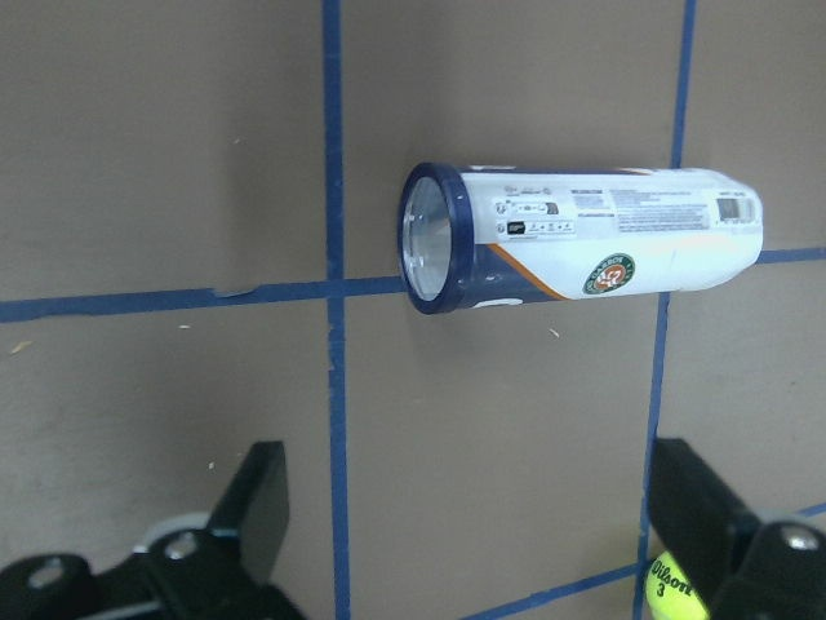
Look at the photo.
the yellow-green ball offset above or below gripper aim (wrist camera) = Down by 22.2 centimetres
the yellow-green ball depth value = 43.3 centimetres
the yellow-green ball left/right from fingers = Right by 16.3 centimetres
